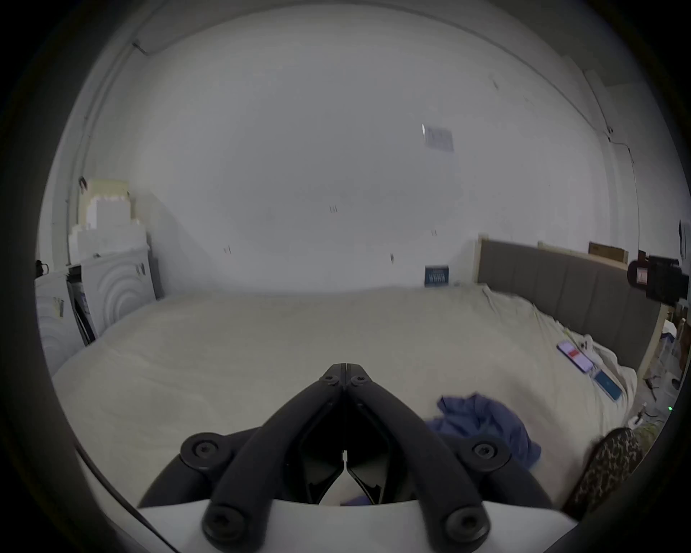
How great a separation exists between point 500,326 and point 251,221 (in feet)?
4.302

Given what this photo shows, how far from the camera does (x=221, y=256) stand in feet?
3.572

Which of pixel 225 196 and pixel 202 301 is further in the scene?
pixel 225 196

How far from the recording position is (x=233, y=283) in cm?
113.1

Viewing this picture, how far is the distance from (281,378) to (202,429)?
0.228 metres

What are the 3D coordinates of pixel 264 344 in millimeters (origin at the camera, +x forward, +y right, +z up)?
(580, -254, -209)

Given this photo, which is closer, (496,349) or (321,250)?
(496,349)

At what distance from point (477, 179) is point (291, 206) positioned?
1224 mm

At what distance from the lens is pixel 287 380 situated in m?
0.434

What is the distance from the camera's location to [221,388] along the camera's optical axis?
37.8 centimetres

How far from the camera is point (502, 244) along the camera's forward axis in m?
0.910

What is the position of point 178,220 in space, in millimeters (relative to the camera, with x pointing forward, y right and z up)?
(1005, -1092, 370)

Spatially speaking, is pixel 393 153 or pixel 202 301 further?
pixel 393 153

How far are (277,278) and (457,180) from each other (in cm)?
128.4

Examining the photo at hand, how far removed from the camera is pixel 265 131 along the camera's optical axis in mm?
944

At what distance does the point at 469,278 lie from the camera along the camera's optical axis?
1253 millimetres

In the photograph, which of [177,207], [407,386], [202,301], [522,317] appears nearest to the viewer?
[407,386]

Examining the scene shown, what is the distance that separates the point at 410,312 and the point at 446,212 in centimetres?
73.4

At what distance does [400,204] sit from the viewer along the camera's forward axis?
110.9cm

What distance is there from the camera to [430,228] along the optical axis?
115.4 centimetres

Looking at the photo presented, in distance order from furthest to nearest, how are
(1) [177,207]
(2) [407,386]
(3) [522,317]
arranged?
(1) [177,207]
(3) [522,317]
(2) [407,386]

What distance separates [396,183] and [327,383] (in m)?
1.194

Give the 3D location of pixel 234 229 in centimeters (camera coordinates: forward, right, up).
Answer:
(106.3, -65.4, 27.7)
